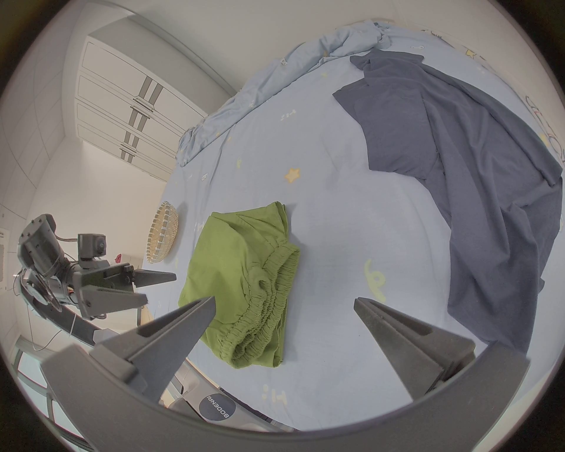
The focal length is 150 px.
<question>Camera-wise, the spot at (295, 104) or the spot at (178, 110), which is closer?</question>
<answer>the spot at (295, 104)</answer>
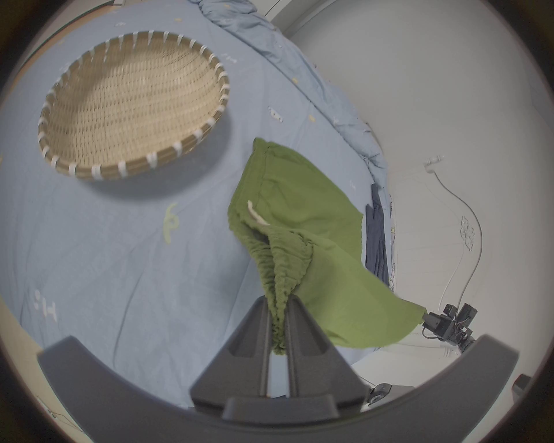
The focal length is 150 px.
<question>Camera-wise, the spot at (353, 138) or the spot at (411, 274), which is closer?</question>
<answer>the spot at (353, 138)</answer>
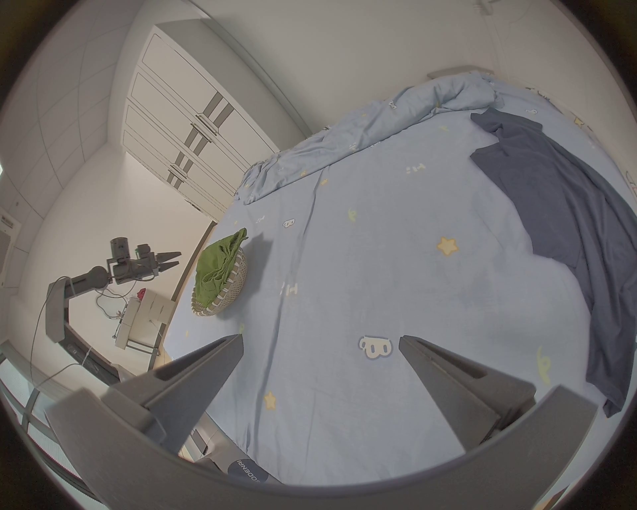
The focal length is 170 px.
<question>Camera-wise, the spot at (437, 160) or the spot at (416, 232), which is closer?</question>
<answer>the spot at (416, 232)</answer>
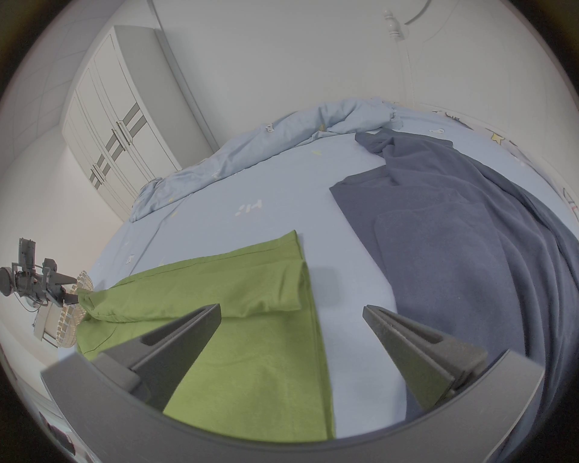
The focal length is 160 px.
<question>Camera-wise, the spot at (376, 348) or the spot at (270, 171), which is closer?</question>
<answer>the spot at (376, 348)</answer>
